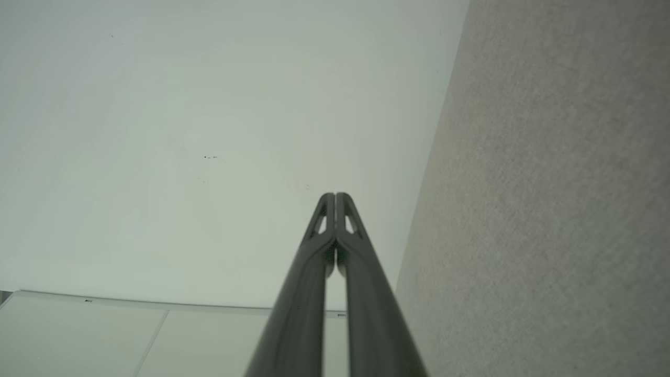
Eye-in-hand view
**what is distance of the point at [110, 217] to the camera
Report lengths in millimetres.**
800 mm

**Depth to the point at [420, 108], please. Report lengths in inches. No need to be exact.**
22 in

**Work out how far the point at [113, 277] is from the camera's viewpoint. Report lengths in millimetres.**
912 mm

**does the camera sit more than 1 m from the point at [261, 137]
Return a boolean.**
False

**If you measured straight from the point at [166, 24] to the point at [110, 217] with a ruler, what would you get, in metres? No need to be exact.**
0.65 m

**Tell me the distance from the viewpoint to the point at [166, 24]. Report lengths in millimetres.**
490 mm

